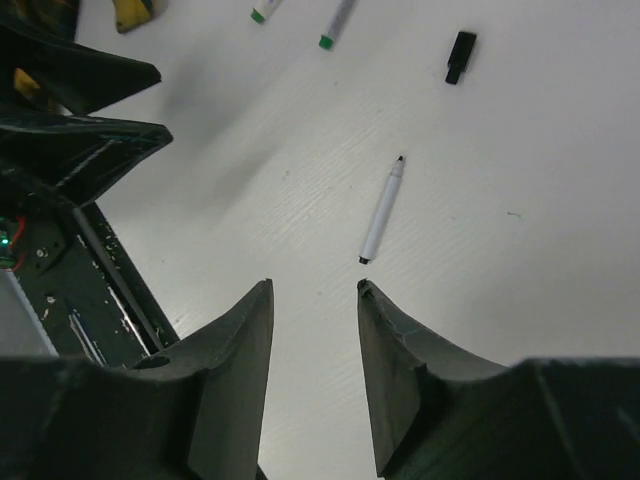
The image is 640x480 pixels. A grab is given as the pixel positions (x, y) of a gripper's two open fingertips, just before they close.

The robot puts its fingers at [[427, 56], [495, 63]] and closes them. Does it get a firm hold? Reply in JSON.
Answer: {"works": true}

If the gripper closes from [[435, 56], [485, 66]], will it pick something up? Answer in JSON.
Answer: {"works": true}

